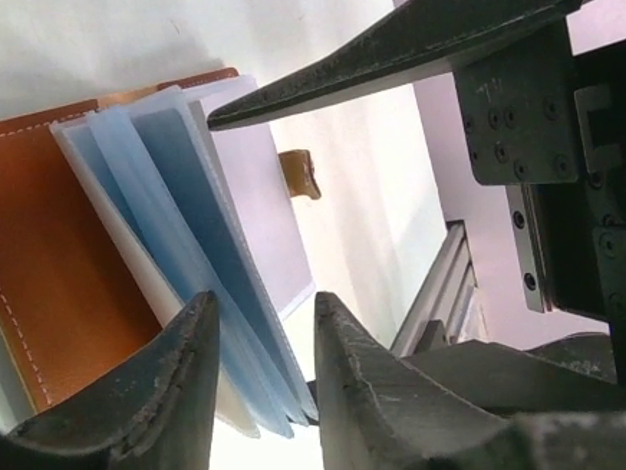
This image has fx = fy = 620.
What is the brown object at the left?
A stitched, leather-like wallet or holder
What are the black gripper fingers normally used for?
They are used to grasp and hold objects.
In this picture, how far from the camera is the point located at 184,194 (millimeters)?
162mm
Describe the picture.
Black gripper fingers are positioned around a brown, stitched, wallet-like item with thin white and bluish sheets standing up from it on a pale surface.
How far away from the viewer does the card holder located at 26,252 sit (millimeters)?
144mm
